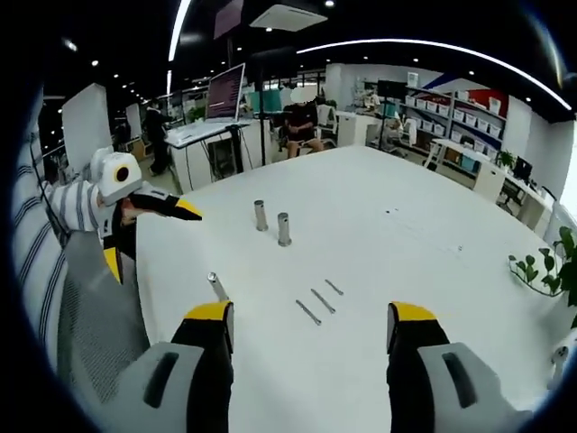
**Which sits further from the lens, pixel (379, 154) or pixel (211, 275)?**
pixel (379, 154)

**Would you say pixel (425, 101) or pixel (251, 255) is farther from the camera?**
pixel (425, 101)

**By what amount is pixel (370, 109) deeper than pixel (248, 215) (cm)? Digits only.**
333.0

**camera to pixel (168, 286) distance pls
Use cm. Digits only.**
26.7

